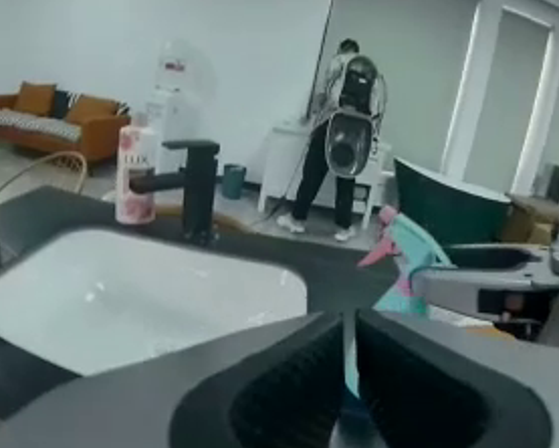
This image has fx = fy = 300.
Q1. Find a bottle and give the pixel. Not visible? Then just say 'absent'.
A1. (402,247)

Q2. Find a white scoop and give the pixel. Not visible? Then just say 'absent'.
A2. absent

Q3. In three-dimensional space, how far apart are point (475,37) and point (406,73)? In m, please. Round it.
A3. 0.8

